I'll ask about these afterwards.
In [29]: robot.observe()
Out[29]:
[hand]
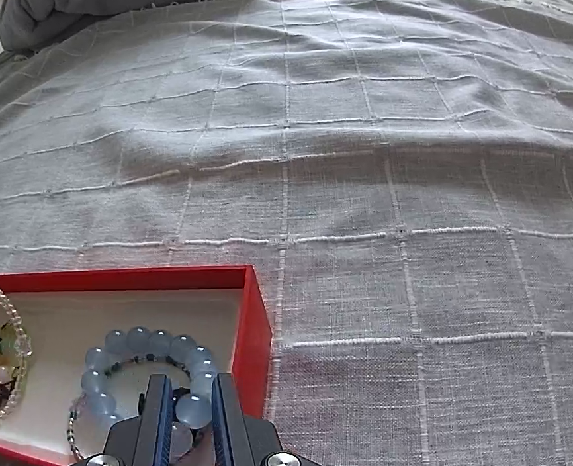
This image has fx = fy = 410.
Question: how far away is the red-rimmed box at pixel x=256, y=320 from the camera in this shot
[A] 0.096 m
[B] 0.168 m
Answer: B

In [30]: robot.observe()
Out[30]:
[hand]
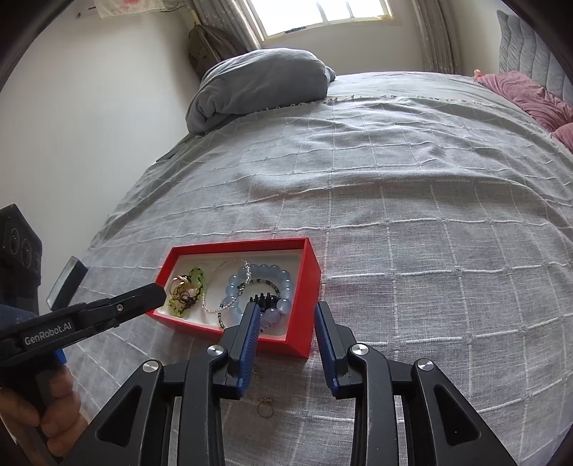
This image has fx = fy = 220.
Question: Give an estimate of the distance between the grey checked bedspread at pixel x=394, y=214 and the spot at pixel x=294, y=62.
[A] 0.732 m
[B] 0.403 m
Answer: A

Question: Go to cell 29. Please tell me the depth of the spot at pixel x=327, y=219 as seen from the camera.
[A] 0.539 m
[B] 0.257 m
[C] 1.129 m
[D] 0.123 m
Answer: B

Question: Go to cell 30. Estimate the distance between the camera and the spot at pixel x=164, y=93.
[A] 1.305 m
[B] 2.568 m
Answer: A

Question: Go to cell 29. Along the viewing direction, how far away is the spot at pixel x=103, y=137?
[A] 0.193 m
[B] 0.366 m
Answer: B

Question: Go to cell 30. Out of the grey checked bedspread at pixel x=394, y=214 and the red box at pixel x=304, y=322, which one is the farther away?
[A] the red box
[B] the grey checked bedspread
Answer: B

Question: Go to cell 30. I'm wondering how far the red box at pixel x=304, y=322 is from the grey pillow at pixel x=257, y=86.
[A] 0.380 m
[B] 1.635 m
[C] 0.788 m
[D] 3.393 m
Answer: C

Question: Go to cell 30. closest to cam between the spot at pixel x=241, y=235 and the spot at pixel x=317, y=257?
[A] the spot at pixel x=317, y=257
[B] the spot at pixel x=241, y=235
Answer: A

